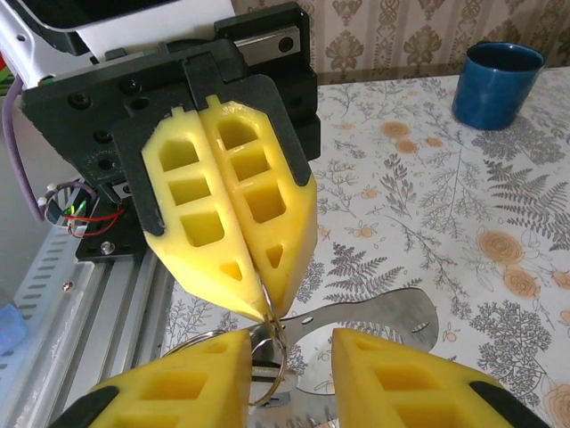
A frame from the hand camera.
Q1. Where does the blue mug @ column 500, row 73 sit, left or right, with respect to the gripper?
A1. right

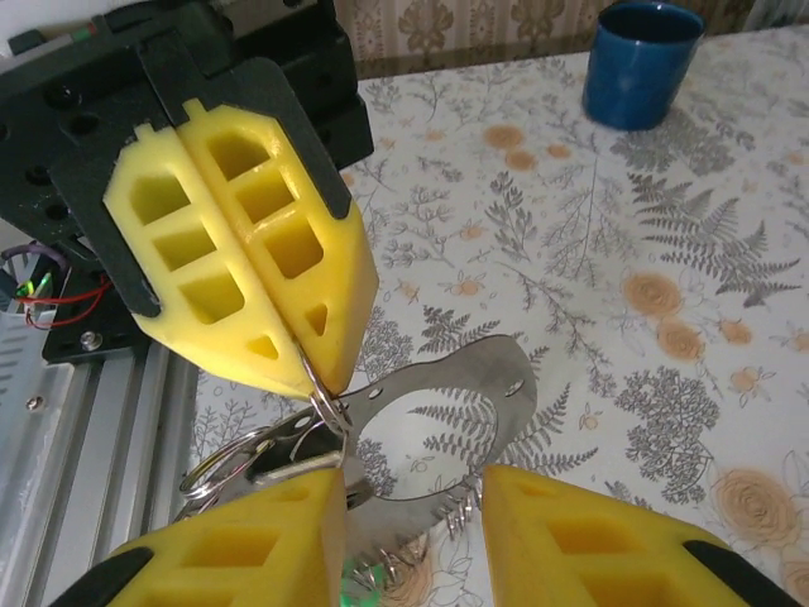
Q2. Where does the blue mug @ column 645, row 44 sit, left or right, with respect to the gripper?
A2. right

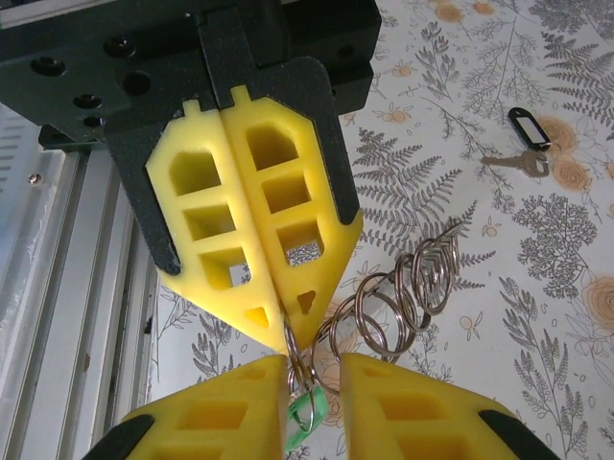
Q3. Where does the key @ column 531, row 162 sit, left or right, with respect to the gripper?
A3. right

